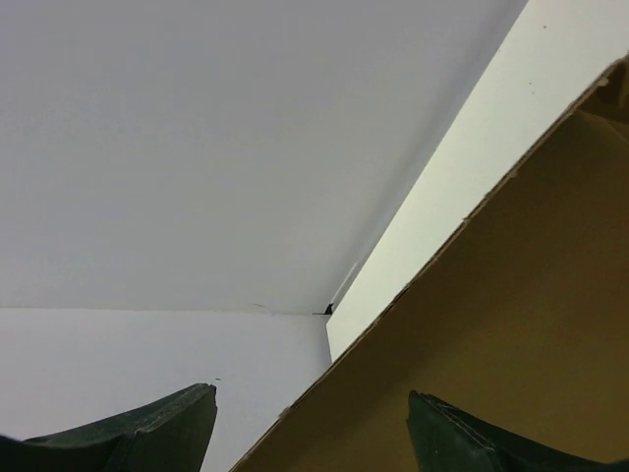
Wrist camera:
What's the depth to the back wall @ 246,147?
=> Around 54 centimeters.
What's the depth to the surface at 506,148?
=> Around 40 centimeters.
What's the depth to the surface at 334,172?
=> Around 60 centimeters.
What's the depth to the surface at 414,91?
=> Around 51 centimeters.
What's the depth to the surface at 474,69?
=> Around 47 centimeters.
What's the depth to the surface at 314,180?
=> Around 61 centimeters.
